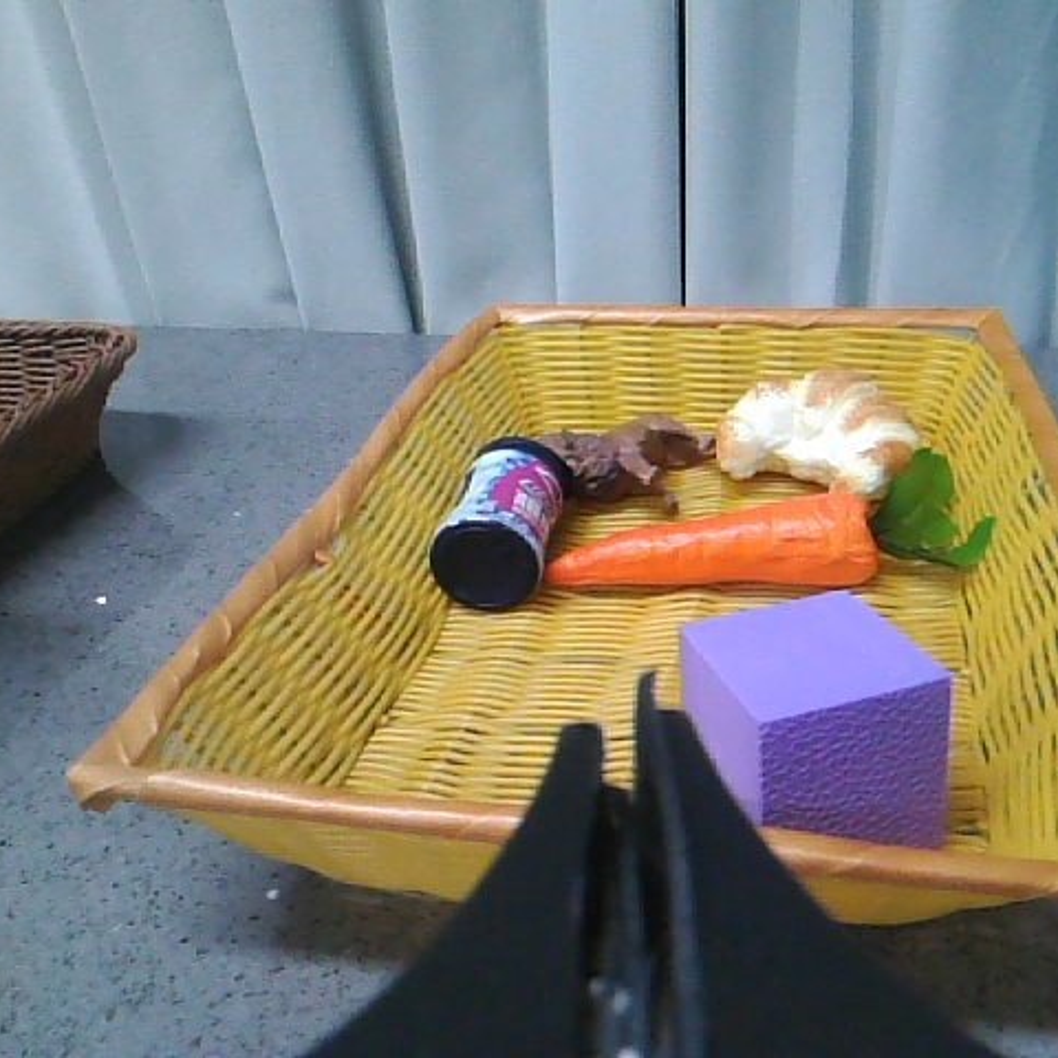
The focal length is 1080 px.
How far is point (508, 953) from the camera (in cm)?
7.2
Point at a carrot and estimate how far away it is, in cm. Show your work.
Position in the image: (814, 538)
Edges: (602, 538), (873, 538)
Apparent size = 873 - 602 = 271 px
Actual size ≈ 11.5 cm
Depth = focal length · actual size / apparent size = 1080 · 11.5 / 271 = 45.8 cm
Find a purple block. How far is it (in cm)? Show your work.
Position in the image: (818, 706)
Edges: (687, 710), (949, 721)
Apparent size = √((949 - 687)² + (721 - 710)²) = 262 px
Actual size ≈ 7.7 cm
Depth = focal length · actual size / apparent size = 1080 · 7.7 / 262 = 31.7 cm
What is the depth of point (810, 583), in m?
0.464
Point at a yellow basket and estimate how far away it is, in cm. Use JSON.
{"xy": [358, 726], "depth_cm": 38.9}
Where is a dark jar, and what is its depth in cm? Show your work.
Position in the image: (490, 541)
Edges: (456, 507), (548, 539)
Apparent size = √((548 - 456)² + (539 - 507)²) = 97 px
Actual size ≈ 4.0 cm
Depth = focal length · actual size / apparent size = 1080 · 4.0 / 97 = 44.5 cm
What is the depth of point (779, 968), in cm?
7.0
